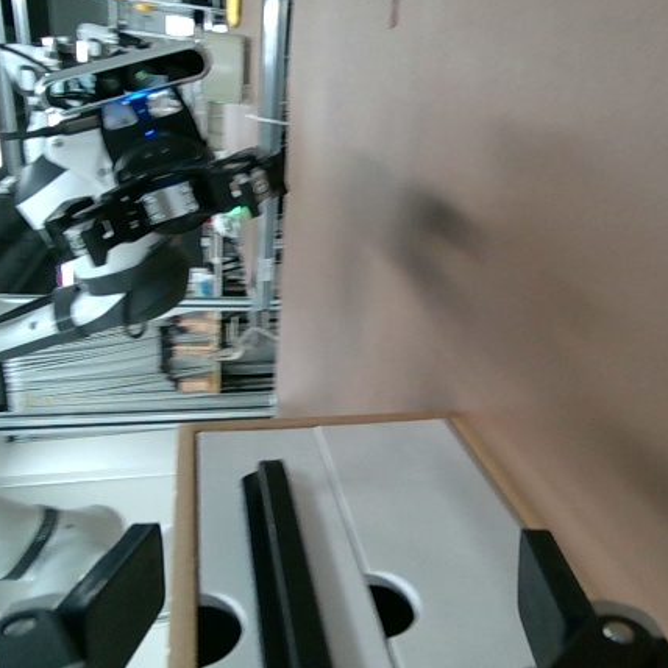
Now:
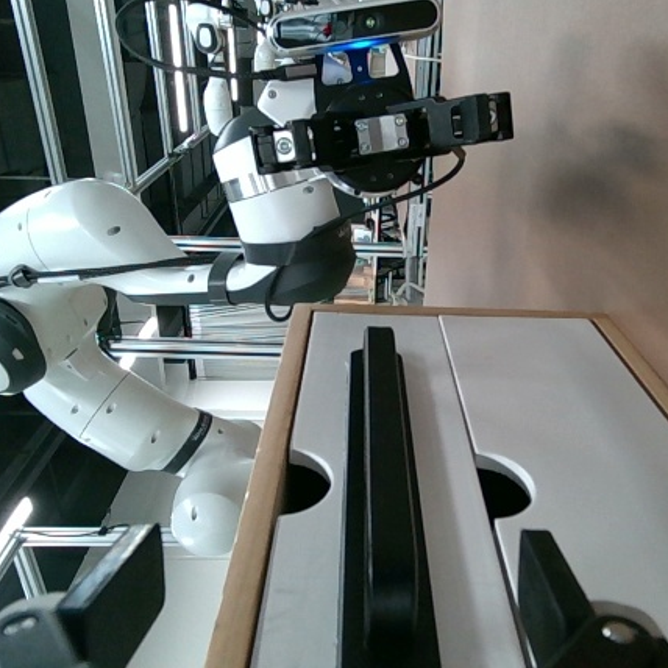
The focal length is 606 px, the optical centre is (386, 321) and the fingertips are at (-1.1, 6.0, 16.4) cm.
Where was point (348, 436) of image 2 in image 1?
[254, 571]
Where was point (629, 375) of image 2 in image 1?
[485, 481]
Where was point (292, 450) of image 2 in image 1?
[201, 593]
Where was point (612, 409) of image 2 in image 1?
[474, 514]
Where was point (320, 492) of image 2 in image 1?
[234, 635]
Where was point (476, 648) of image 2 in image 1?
out of view
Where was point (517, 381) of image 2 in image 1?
[393, 492]
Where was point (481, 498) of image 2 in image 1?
[377, 618]
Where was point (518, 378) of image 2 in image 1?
[394, 488]
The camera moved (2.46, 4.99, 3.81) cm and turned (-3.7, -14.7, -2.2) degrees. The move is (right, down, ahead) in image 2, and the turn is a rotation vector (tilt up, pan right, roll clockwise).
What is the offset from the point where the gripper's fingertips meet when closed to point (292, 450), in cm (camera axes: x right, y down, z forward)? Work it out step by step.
In image 1: (201, 593)
Lens distortion: small
Corrected for the turn = (201, 593) rotated by (3.7, 14.7, 2.2) degrees = (356, 533)
Disparity in y = 533 − 450 = 83 px
Pixels from centre = 533 − 321 = 212 px
Depth = (focal length × move down − pixels from centre × move ahead) ÷ disparity = (606 × 4.99 − 212 × 3.81) ÷ 83 = (3023.94 − 807.72) ÷ 83 = 2216.22 ÷ 83 = 26.7 cm
Right of the camera = (x − centre x) × depth ÷ focal length = (292 − 386) × 26.7 ÷ 606 = -4.1 cm
Down from the camera = (y − centre y) × depth ÷ focal length = (450 − 321) × 26.7 ÷ 606 = 5.7 cm
From the fingertips = (right, down, depth) − fingertips = (-4.1, 5.7, 26.7) − (-1.1, 6.0, 16.4) = (-3.0, -0.3, 10.3) cm
If I closed now, would that point be between the fingertips? no
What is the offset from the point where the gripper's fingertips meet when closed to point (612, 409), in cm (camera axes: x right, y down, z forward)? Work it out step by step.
In image 1: (474, 514)
Lens distortion: small
Corrected for the turn = (474, 514) rotated by (3.7, 14.7, 2.2) degrees = (632, 490)
Disparity in y = 490 − 409 = 81 px
Pixels from centre = 490 − 321 = 169 px
Depth = (focal length × move down − pixels from centre × move ahead) ÷ disparity = (606 × 4.99 − 169 × 3.81) ÷ 81 = (3023.94 − 643.89) ÷ 81 = 2380.05 ÷ 81 = 29.4 cm
Right of the camera = (x − centre x) × depth ÷ focal length = (612 − 386) × 29.4 ÷ 606 = 11.0 cm
Down from the camera = (y − centre y) × depth ÷ focal length = (409 − 321) × 29.4 ÷ 606 = 4.3 cm
From the fingertips = (right, down, depth) − fingertips = (11.0, 4.3, 29.4) − (-1.1, 6.0, 16.4) = (12.1, -1.7, 13.0) cm
If I closed now, would that point be between the fingertips? no
